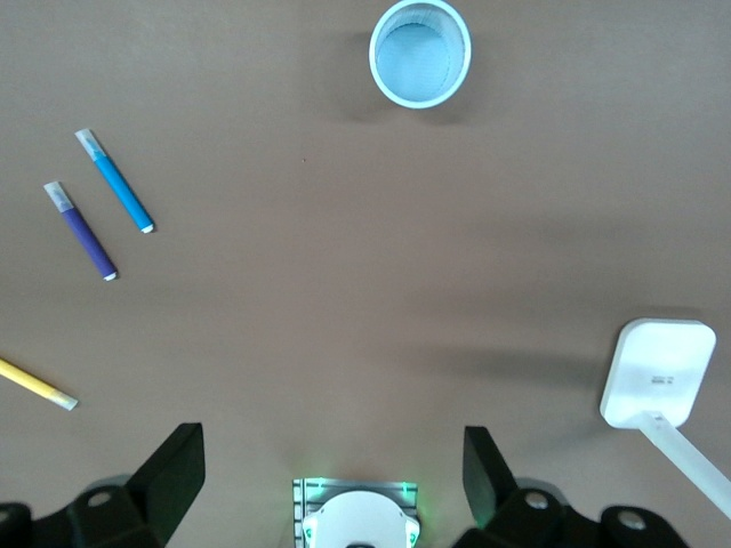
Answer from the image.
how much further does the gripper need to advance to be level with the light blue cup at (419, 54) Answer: Approximately 33.9 centimeters.
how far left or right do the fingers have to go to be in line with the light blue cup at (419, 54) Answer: I'd say 6.9 centimeters right.
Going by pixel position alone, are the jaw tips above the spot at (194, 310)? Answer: No.
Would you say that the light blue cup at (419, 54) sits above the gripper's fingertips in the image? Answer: Yes.
